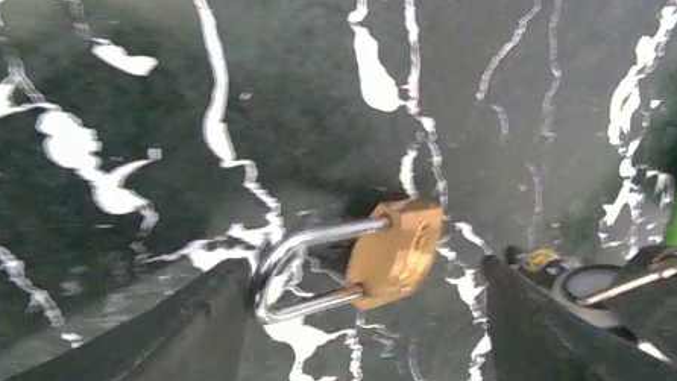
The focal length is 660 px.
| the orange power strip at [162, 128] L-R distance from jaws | not in view |
